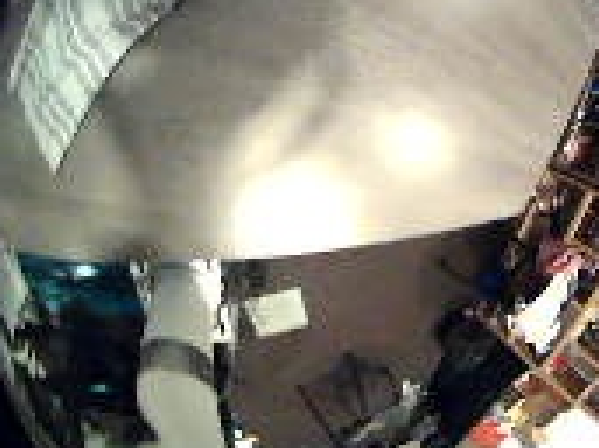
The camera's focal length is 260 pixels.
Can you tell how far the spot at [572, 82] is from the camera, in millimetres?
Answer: Looks like 233 millimetres.
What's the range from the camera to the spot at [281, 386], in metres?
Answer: 1.814 metres.
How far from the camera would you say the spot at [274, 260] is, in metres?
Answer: 1.285 metres, roughly.
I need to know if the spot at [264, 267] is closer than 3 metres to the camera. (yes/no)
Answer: yes
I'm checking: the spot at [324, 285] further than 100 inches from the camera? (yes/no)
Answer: no
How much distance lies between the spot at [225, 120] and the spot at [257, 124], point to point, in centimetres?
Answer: The distance is about 2.8 centimetres.
